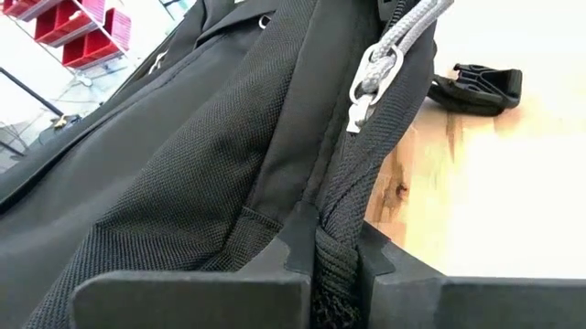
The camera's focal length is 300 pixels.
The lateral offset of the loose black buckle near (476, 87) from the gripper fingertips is 10.0cm right.
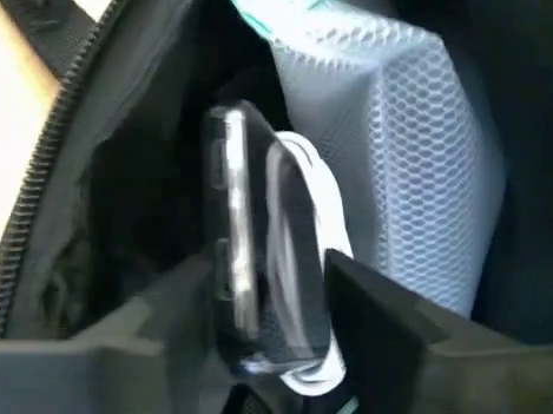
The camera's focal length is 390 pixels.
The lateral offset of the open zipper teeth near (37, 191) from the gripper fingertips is 5.7cm left.
